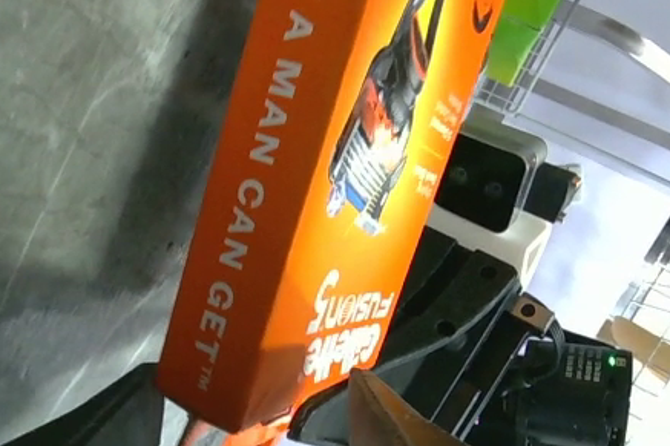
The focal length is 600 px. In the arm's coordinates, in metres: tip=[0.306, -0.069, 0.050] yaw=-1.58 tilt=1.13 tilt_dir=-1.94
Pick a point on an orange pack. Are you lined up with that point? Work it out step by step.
Orange pack: pixel (370, 31)
Spot straight below the gripper: (254, 378)
Offset right in the picture ≈ 0.058 m
Offset up in the picture ≈ 0.059 m
Picture right, in the arm's axes = (cos(yaw), sin(yaw)) = (cos(-1.58), sin(-1.58)) = (-0.009, -1.000)
Picture up, in the arm's axes = (-sin(yaw), cos(yaw)) = (1.000, -0.009)
Move = offset right × picture right + offset up × picture up = 0.058 × (-0.009, -1.000) + 0.059 × (1.000, -0.009) = (0.058, -0.059) m
Goal = tip + move = (0.306, -0.069) + (0.058, -0.059) = (0.364, -0.128) m
Length of the move = √(0.058² + (-0.059)²) = 0.083 m
Lined up (within 0.02 m)? 0.083 ≥ 0.02, so no
